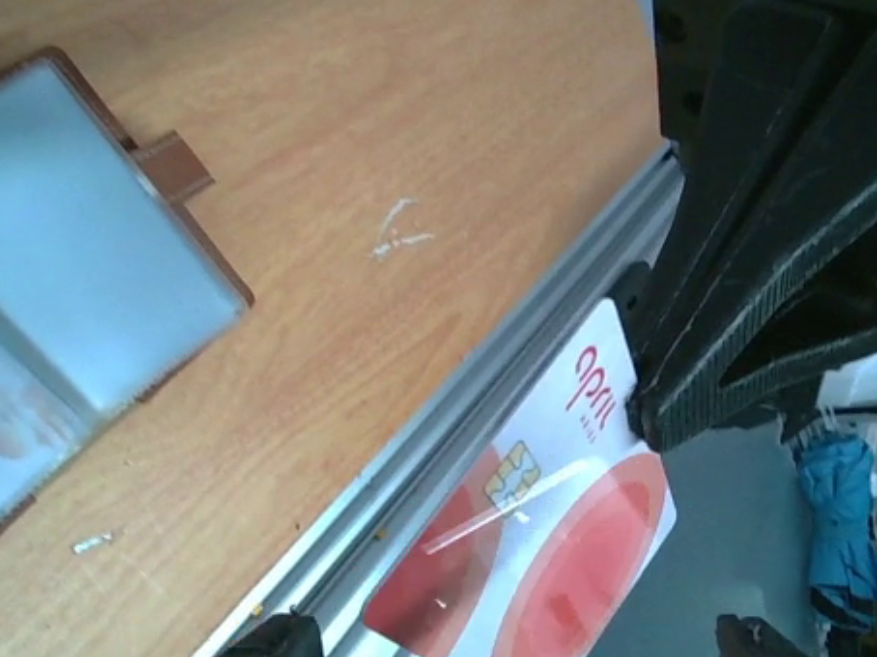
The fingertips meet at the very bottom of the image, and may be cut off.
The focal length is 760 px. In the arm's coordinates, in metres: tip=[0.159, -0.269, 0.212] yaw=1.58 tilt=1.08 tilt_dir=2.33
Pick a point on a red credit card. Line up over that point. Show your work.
Red credit card: at (537, 569)
Where the gripper would land: (418, 641)
Error right in the picture ~ 0.025 m
Error up in the picture ~ 0.009 m
Picture right, in the arm's axes = (cos(yaw), sin(yaw)) = (cos(1.58), sin(1.58)) = (-0.009, 1.000)
Picture up, in the arm's axes = (-sin(yaw), cos(yaw)) = (-1.000, -0.009)
Move = error right * picture right + error up * picture up = 0.025 * (-0.009, 1.000) + 0.009 * (-1.000, -0.009) = (-0.009, 0.025) m
Goal = tip + move = (0.159, -0.269) + (-0.009, 0.025) = (0.150, -0.244) m
Length of the move = sqrt((-0.009)**2 + 0.025**2) = 0.027 m
Lined up to begin with (within 0.02 m)? 0.027 >= 0.02, so no
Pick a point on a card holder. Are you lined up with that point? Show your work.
Card holder: at (56, 257)
Where the gripper would land: (418, 641)
Error right in the picture ~ 0.010 m (measured in the arm's xy plane; from this camera angle, the point appears left of the landing spot)
Error up in the picture ~ 0.095 m
Picture right, in the arm's axes = (cos(yaw), sin(yaw)) = (cos(1.58), sin(1.58)) = (-0.009, 1.000)
Picture up, in the arm's axes = (-sin(yaw), cos(yaw)) = (-1.000, -0.009)
Move = error right * picture right + error up * picture up = 0.010 * (-0.009, 1.000) + 0.095 * (-1.000, -0.009) = (-0.095, 0.009) m
Goal = tip + move = (0.159, -0.269) + (-0.095, 0.009) = (0.064, -0.260) m
Length of the move = sqrt((-0.095)**2 + 0.009**2) = 0.095 m
Lined up (within 0.02 m)? 0.095 >= 0.02, so no
